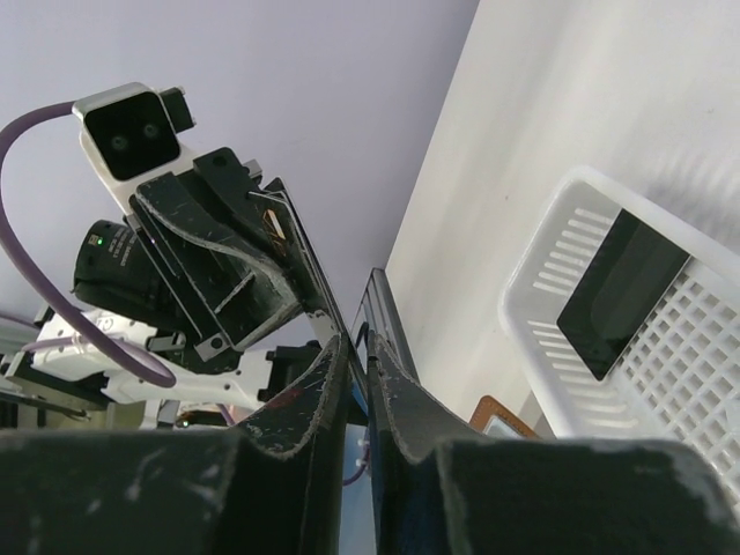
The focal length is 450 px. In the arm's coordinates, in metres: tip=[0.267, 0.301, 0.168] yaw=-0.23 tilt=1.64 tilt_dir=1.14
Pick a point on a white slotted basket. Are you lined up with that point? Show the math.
White slotted basket: pixel (672, 386)
Where the gripper would land if it went straight down: (708, 430)
Error right in the picture ≈ -0.002 m
Error up in the picture ≈ 0.024 m
Picture right, in the arm's axes = (cos(yaw), sin(yaw)) = (cos(-0.23), sin(-0.23)) = (0.974, -0.228)
Picture up, in the arm's axes = (-sin(yaw), cos(yaw)) = (0.228, 0.974)
Move = error right * picture right + error up * picture up = -0.002 * (0.974, -0.228) + 0.024 * (0.228, 0.974) = (0.004, 0.024) m
New position = tip + move = (0.267, 0.301) + (0.004, 0.024) = (0.271, 0.325) m
Length of the move = sqrt(0.004^2 + 0.024^2) = 0.024 m
Lined up (within 0.02 m)? 0.024 >= 0.02, so no
